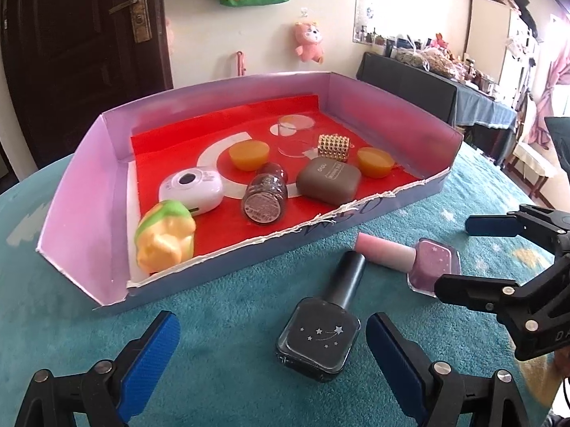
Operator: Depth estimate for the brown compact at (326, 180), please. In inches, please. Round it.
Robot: 7 in
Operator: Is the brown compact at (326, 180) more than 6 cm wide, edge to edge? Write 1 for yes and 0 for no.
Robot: 0
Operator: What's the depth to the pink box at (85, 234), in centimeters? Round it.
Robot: 13 cm
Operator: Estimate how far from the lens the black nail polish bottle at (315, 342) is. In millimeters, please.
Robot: 105 mm
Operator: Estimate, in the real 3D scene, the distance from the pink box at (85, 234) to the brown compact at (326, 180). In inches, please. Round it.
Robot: 7 in
